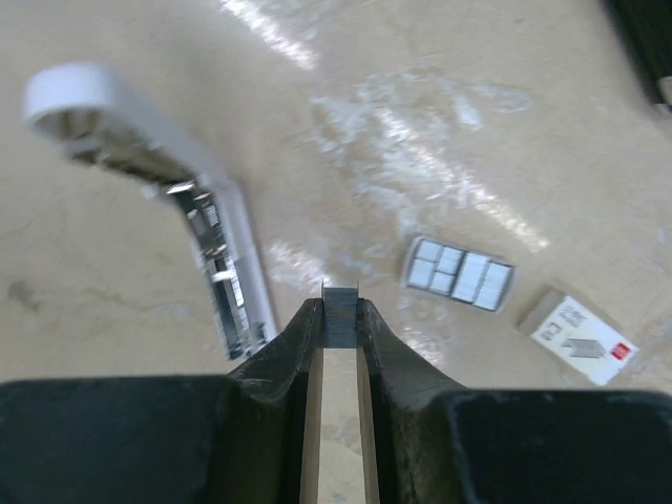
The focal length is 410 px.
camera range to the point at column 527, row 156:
22.1 centimetres.
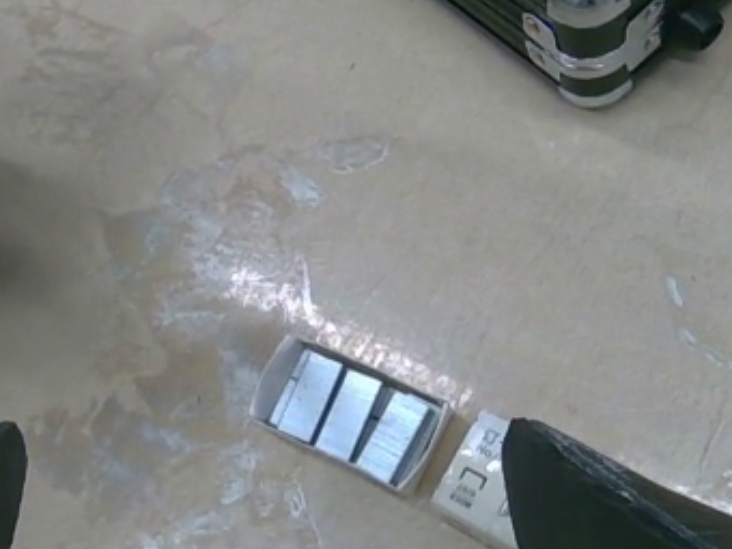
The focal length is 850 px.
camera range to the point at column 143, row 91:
34.8 centimetres.
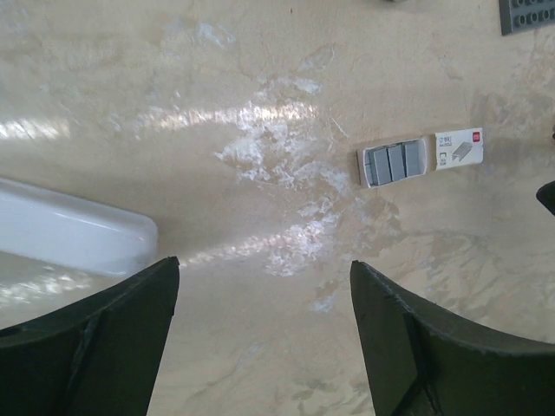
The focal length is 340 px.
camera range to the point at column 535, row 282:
37.1 centimetres.
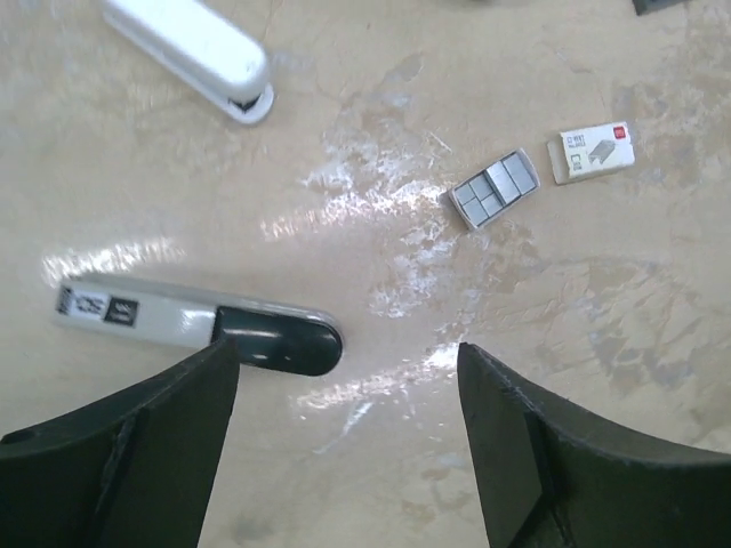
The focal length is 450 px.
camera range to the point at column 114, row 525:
7.6 centimetres.
